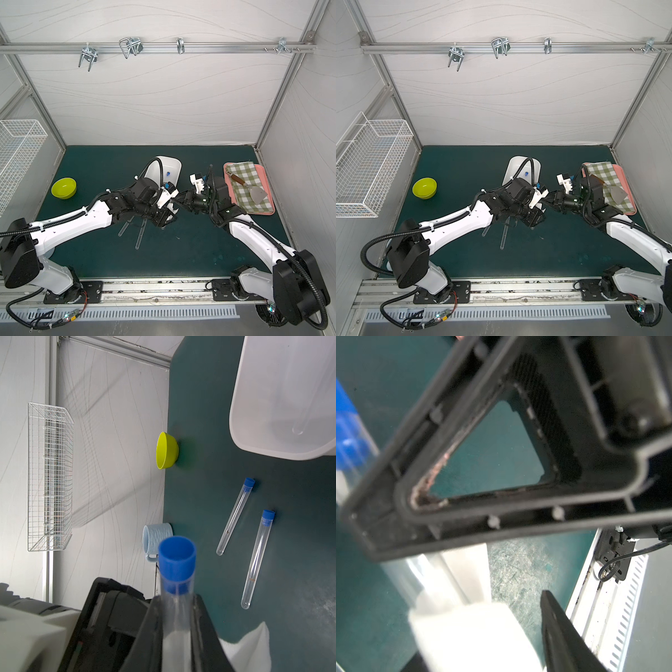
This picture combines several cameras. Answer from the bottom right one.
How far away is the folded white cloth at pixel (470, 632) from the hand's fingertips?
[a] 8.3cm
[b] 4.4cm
b
